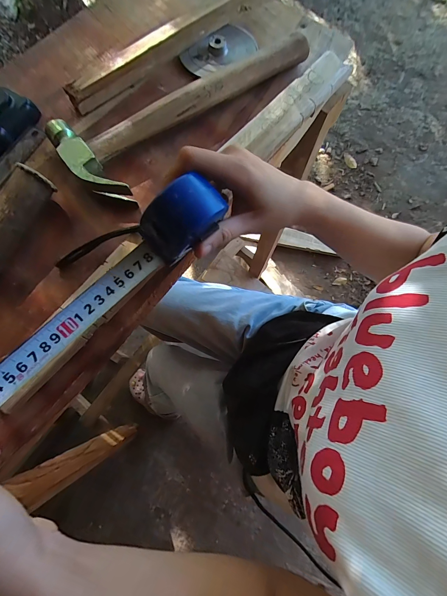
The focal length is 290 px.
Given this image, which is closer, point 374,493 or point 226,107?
point 374,493

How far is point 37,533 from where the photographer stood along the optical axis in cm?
18.1

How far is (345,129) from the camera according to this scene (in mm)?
1335

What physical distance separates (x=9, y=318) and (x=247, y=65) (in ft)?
1.194

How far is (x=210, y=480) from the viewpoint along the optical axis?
40.57 inches

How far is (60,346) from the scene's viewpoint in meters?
0.210

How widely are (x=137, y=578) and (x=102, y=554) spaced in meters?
0.031

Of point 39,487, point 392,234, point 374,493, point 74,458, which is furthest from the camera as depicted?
point 74,458

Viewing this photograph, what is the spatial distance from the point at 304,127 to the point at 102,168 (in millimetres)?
238

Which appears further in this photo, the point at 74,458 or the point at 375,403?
the point at 74,458

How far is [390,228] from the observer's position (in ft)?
1.035

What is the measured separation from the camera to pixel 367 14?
1361 mm

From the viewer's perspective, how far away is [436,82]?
4.358 ft

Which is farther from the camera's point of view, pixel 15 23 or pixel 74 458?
pixel 15 23

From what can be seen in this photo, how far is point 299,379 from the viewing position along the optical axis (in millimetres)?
325

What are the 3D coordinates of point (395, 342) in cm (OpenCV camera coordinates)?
(11.6, 3.0, 19.4)

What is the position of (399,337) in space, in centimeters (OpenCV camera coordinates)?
(12.0, 2.7, 19.4)

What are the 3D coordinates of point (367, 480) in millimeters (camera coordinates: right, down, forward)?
(81, 103, 160)

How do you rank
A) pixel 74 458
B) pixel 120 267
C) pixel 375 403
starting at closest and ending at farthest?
pixel 375 403
pixel 120 267
pixel 74 458

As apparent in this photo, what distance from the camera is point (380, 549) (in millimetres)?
142

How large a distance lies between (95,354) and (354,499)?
229mm

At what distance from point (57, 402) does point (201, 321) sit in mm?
287

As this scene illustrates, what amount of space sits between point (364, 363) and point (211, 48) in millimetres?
396
